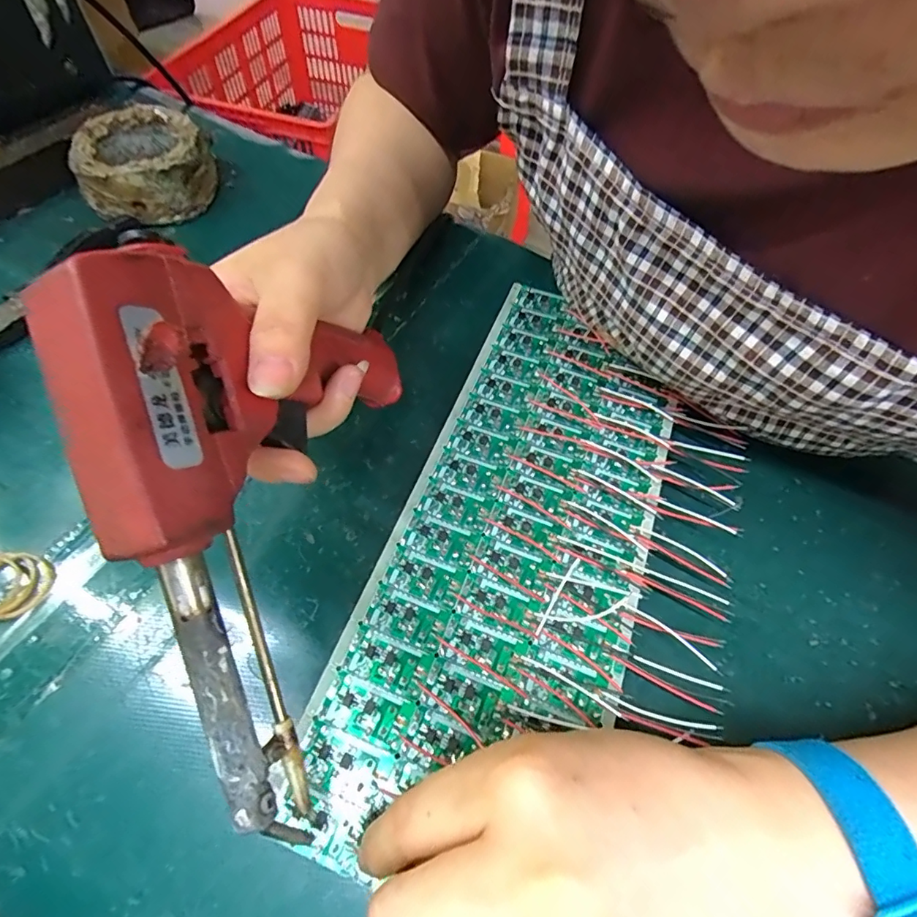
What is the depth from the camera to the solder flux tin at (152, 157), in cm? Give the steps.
Edge pixels: (68, 165), (216, 165)
Real size across the view ≈ 10.8 cm
Size in the image = 216 − 68 = 148 px
Focal length ≈ 500 px
Depth = focal length × real size / size in the image = 500 × 10.8 / 148 = 36.5 cm
